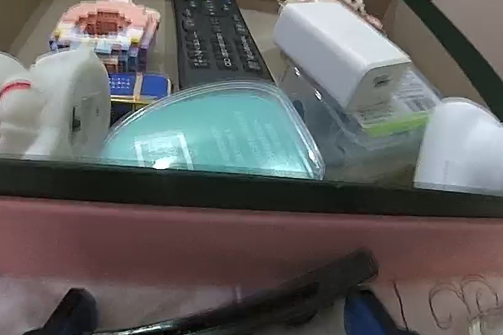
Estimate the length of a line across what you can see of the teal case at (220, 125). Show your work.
Real span ≈ 6.2 cm
Opposite edges: (125, 119), (309, 132)
Span in the image = √((309 − 125)² + (132 − 119)²) = 184 px
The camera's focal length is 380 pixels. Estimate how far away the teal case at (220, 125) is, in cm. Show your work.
Distance from the camera = focal length × real span / span in the image = 380 × 6.2 / 184 = 12.8 cm
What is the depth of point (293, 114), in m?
0.128
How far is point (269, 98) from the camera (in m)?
0.131
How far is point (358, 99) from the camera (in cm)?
14.1
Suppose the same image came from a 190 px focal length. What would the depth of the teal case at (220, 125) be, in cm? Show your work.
Distance from the camera = focal length × real span / span in the image = 190 × 6.2 / 184 = 6.4 cm
